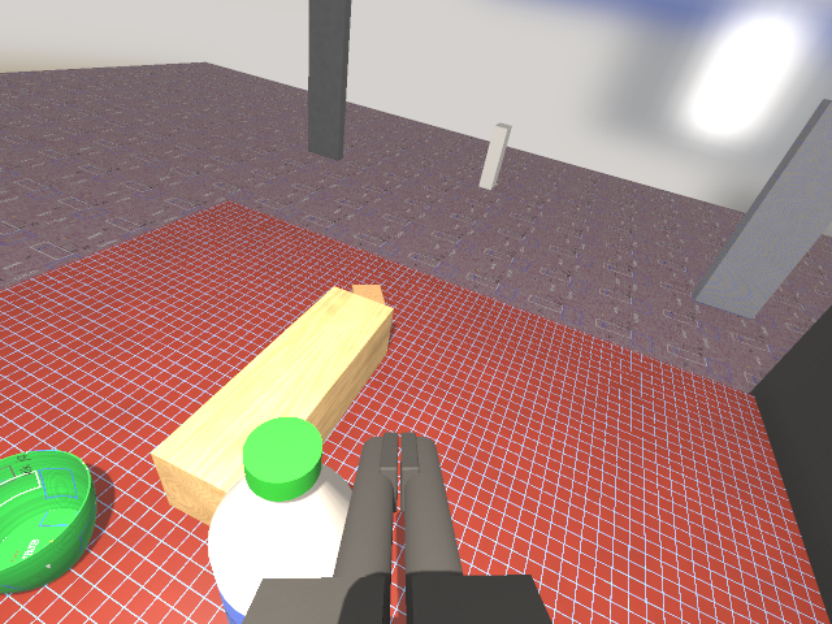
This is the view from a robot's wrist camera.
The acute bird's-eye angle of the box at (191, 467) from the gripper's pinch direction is 67 deg.
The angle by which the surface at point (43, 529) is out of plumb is 90 deg.
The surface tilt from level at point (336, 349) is 0 deg.
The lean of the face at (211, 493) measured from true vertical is 0 deg.
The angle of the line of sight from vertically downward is 54 deg.
